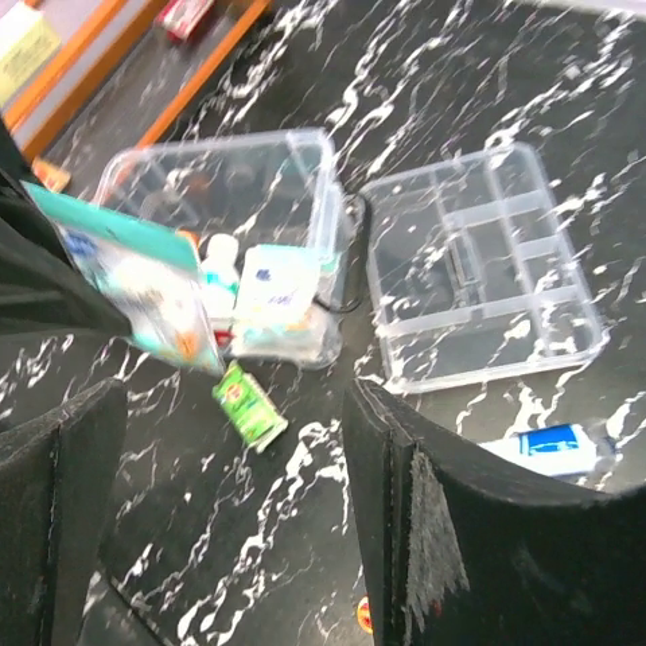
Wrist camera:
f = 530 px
If the left and right halves of the photo were swapped, would the lid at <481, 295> end up in the right half?
a. yes
b. no
Answer: b
When pixel columns are numbered from the left, which object has the smaller column index, the lid or the white bottle at <217, 268>?
a. the white bottle
b. the lid
Answer: a
